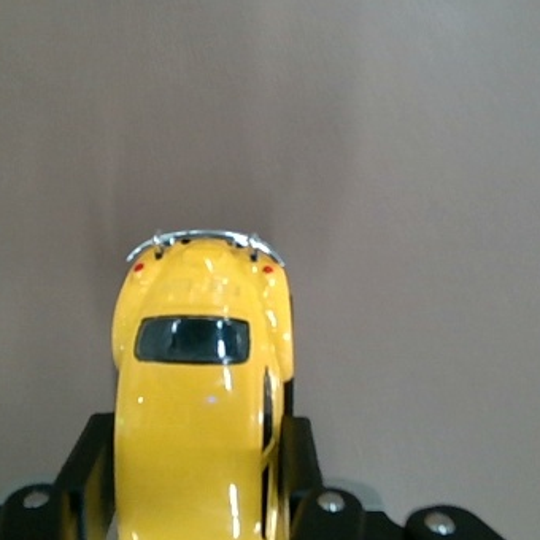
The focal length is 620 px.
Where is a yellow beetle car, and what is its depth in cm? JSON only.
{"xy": [202, 320], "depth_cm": 13.8}
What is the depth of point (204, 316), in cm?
13.8
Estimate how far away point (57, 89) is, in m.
0.187
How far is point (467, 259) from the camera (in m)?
0.189
